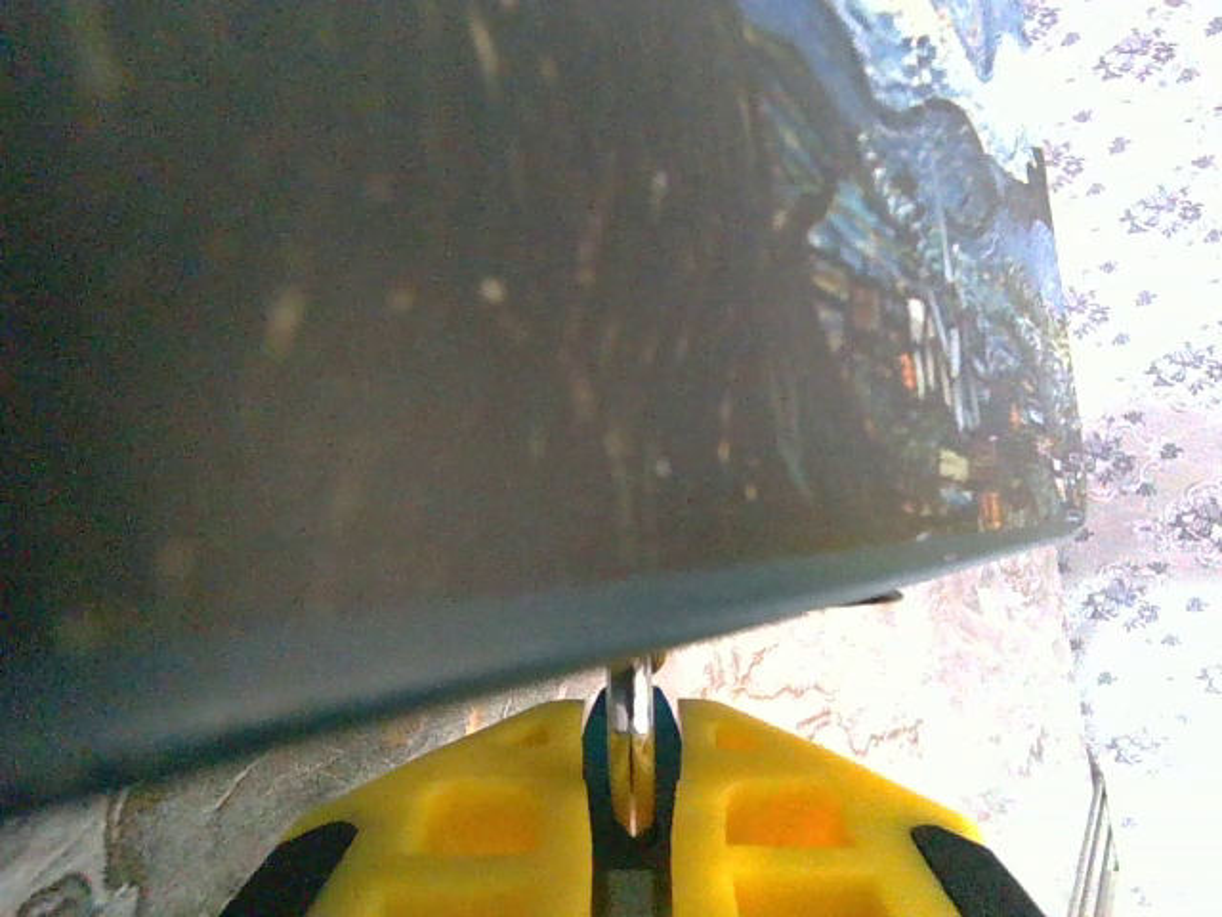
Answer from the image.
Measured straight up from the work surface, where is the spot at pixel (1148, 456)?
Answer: around 6.4 cm
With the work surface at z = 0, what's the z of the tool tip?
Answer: around 3.2 cm
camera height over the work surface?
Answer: around 9.2 cm
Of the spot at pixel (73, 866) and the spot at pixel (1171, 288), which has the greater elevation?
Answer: the spot at pixel (1171, 288)
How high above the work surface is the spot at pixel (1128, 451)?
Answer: around 5.3 cm
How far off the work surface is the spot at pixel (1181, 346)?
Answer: around 9.6 cm
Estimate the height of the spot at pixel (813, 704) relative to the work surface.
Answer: around 0.0 cm
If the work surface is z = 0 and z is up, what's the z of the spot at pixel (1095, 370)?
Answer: around 4.0 cm
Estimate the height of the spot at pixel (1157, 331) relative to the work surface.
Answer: around 8.3 cm
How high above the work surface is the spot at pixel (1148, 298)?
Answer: around 8.1 cm
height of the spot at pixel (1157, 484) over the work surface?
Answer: around 6.7 cm
